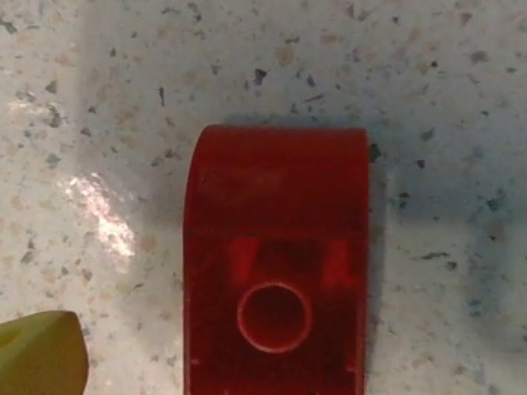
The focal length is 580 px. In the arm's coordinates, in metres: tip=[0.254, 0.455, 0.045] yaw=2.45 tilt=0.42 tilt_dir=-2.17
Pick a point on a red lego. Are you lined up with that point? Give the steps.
Red lego: at (275, 282)
Spot straight below the gripper: (321, 323)
Error right in the picture ~ -0.007 m
Error up in the picture ~ 0.007 m
Picture right, in the arm's axes = (cos(yaw), sin(yaw)) = (cos(2.45), sin(2.45)) = (-0.770, 0.638)
Picture up, in the arm's axes = (-sin(yaw), cos(yaw)) = (-0.638, -0.770)
Move = error right * picture right + error up * picture up = -0.007 * (-0.770, 0.638) + 0.007 * (-0.638, -0.770) = (0.001, -0.010) m
Target = tip + move = (0.254, 0.455) + (0.001, -0.010) = (0.255, 0.445) m
Length of the move = sqrt(0.001**2 + (-0.010)**2) = 0.010 m
Lined up (within 0.02 m)? 0.010 < 0.02, so yes
